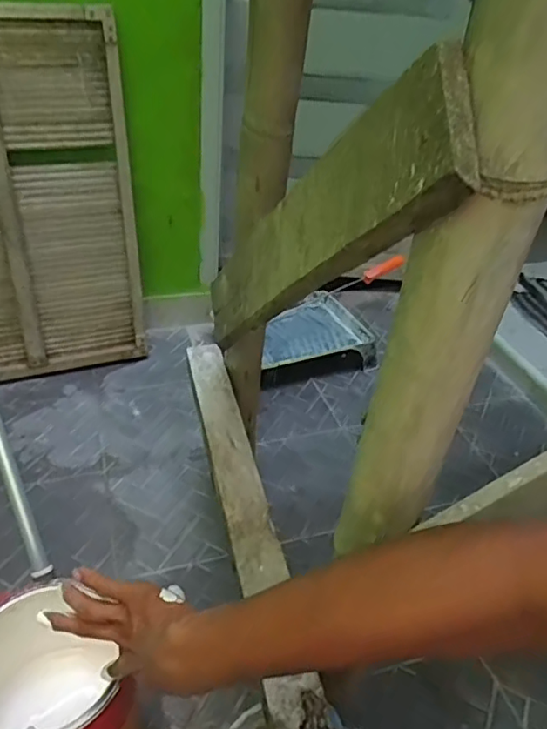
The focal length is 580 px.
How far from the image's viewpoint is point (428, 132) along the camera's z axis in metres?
0.271

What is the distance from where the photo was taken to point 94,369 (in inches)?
53.35

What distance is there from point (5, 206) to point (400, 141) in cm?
103.6

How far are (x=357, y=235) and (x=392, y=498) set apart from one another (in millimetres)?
190

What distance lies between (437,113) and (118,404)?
3.590 ft

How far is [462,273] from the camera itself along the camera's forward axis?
305 millimetres

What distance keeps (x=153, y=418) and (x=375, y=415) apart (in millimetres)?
886

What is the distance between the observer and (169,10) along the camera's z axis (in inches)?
46.11

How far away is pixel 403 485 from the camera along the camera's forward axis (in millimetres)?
403

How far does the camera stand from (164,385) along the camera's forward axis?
1315 millimetres

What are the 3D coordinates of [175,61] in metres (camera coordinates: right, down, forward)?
(-0.206, -0.637, 1.208)

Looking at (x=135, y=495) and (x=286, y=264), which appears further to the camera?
(x=135, y=495)

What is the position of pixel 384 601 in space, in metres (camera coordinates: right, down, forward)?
(0.066, 0.141, 0.341)

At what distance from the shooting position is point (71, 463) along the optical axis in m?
1.110

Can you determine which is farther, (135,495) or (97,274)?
(97,274)

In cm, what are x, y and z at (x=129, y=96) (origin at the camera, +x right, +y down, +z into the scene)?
(-32.3, -60.0, 128.9)

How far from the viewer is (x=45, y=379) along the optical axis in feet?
4.264

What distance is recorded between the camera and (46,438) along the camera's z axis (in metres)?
1.160

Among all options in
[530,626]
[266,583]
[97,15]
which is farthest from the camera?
[97,15]

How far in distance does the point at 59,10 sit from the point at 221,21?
0.991ft

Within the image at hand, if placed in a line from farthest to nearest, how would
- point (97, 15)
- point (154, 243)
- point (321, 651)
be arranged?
point (154, 243) → point (97, 15) → point (321, 651)

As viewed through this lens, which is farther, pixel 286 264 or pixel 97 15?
pixel 97 15

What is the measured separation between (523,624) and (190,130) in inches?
47.39
